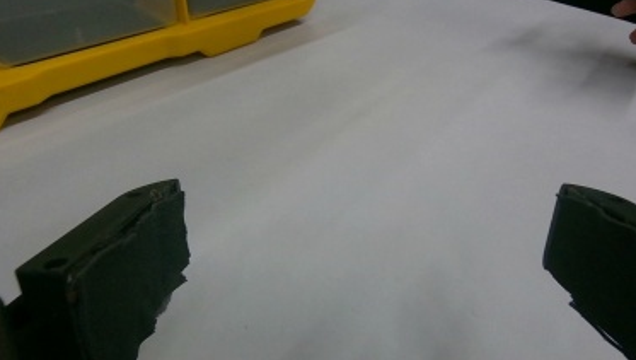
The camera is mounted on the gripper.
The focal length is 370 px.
distance camera to the spot at column 519, row 116:
26.6 cm.
depth reading for the spot at column 350, row 292:
15.0 cm.
the spot at column 619, row 98 depth value:
30.1 cm.
the spot at column 318, row 120 / the spot at column 519, row 116 distance:
15.0 cm.
more distant: the spot at column 430, row 357 or the spot at column 57, row 82:
The spot at column 57, row 82.
farther target (the spot at column 418, row 277, the spot at column 318, row 120):
The spot at column 318, row 120.
true distance the spot at column 418, row 277 to the spot at column 350, row 292:
3.2 cm.
